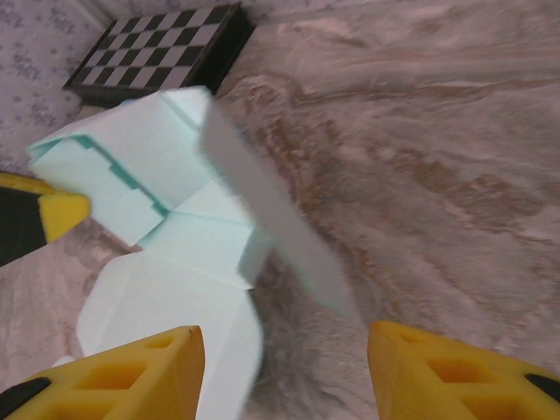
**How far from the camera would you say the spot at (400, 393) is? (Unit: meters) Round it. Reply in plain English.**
The spot at (400, 393) sits 0.07 m from the camera.

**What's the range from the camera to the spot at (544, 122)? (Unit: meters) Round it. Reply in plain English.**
Seen from the camera, the spot at (544, 122) lies at a depth of 0.27 m.

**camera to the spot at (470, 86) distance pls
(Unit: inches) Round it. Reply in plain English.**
From the viewpoint of this photo, the spot at (470, 86) is 12 in away.

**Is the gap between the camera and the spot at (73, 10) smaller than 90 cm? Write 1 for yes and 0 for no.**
1

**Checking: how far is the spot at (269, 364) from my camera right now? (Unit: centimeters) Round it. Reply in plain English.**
The spot at (269, 364) appears at a camera distance of 29 cm.

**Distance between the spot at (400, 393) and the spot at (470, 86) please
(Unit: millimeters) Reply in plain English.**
As the crow flies, the spot at (400, 393) to the spot at (470, 86) is 324 mm.

